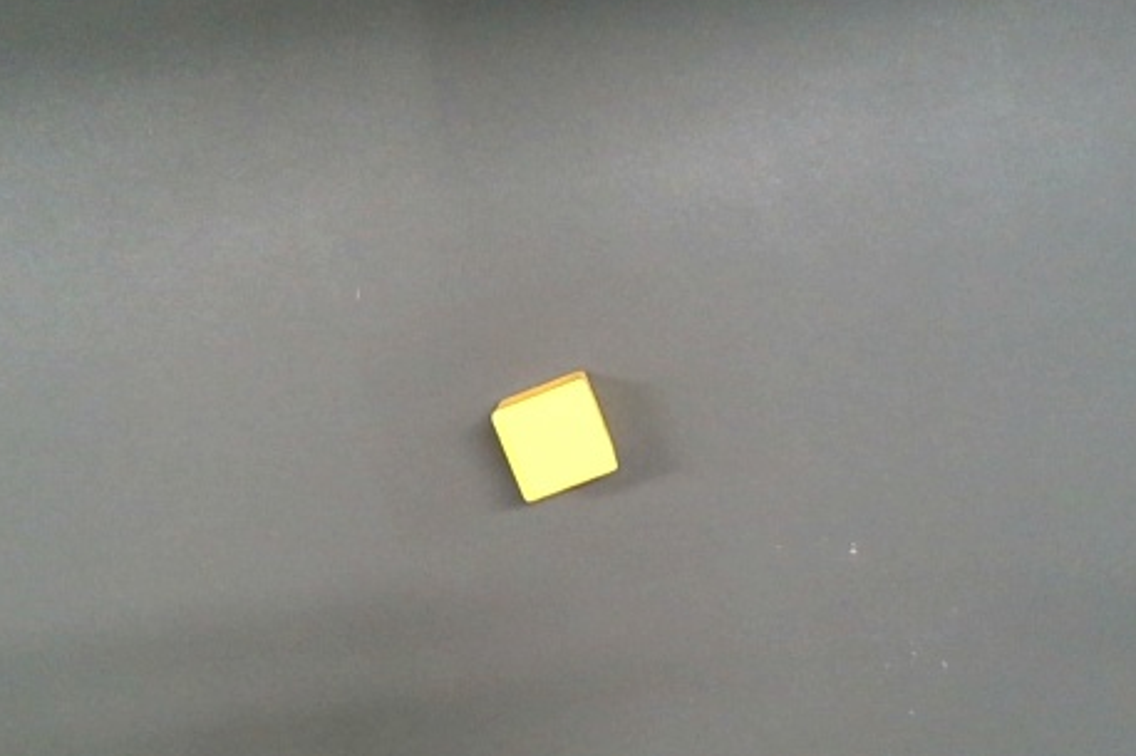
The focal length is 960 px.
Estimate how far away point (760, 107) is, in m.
0.50
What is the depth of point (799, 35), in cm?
49.3
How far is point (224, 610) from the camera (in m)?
0.56
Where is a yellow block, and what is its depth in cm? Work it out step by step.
Pixel: (549, 427)
Edge pixels: (536, 389), (573, 484)
Span in the image = √((573 − 536)² + (484 − 389)²) = 102 px
Real span ≈ 5.1 cm
Depth = focal length × real span ÷ span in the image = 960 × 5.1 ÷ 102 = 48.0 cm
